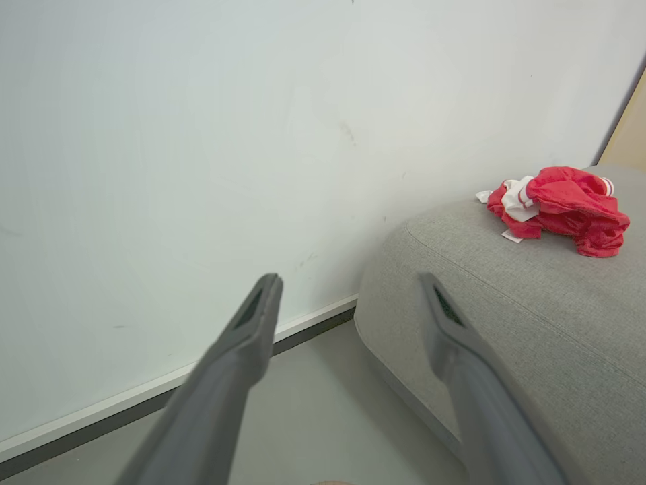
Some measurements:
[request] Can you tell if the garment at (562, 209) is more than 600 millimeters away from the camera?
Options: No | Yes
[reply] No
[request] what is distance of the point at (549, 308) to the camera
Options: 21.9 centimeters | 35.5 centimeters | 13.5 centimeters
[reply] 35.5 centimeters
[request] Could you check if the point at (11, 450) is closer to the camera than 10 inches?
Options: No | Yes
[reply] No
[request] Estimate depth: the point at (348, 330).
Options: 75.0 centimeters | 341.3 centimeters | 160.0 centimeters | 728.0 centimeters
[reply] 75.0 centimeters
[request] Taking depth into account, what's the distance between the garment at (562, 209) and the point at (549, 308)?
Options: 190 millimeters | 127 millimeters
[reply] 127 millimeters
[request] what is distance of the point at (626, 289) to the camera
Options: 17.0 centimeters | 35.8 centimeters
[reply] 35.8 centimeters
